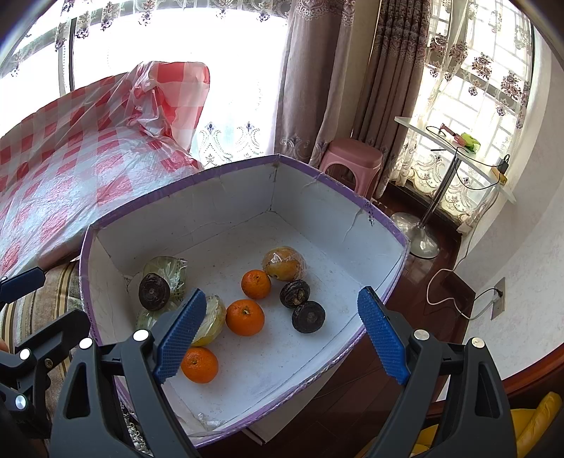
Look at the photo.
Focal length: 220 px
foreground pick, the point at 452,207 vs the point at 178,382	point at 178,382
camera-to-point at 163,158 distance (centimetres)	29
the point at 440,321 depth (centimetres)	86
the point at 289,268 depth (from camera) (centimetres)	27
